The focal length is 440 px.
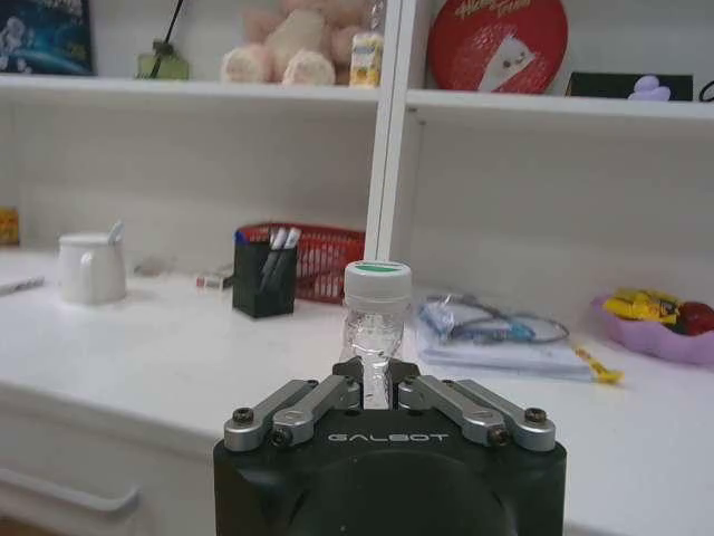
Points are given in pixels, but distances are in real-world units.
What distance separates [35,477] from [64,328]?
19.0 cm

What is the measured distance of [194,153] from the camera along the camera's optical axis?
0.954 m

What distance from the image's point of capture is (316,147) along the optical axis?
0.883m

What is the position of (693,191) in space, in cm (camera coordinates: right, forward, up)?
(57.5, 73.1, 13.5)

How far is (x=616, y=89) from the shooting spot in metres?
0.647

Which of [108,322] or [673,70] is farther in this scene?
[673,70]

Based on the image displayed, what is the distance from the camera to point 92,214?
105.5 cm

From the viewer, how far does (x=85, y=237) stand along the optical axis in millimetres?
666

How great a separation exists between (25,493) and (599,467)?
1.781 feet

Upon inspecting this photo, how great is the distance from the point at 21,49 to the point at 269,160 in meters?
0.527

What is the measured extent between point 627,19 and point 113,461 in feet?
3.106

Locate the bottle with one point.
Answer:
(376, 318)

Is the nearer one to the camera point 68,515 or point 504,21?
point 68,515

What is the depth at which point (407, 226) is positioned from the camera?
80.3 cm

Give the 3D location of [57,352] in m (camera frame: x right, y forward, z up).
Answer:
(-0.333, 0.488, -0.091)

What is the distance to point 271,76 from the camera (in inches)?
28.84

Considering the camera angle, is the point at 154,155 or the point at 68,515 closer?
the point at 68,515

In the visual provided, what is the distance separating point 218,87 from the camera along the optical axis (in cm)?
66.3
